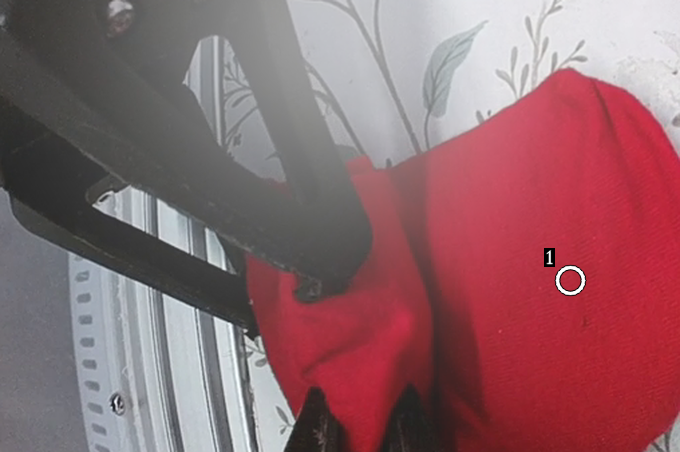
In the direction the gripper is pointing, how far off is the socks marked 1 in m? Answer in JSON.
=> {"value_m": 0.005}
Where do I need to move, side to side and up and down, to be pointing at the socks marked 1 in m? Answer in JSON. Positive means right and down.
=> {"right_m": 0.043, "down_m": -0.030}
